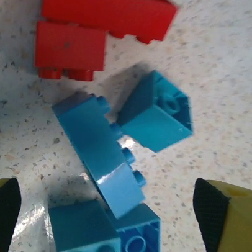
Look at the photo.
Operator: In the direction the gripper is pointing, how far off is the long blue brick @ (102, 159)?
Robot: 2.5 centimetres
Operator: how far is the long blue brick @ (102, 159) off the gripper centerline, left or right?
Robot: 0.2 centimetres left
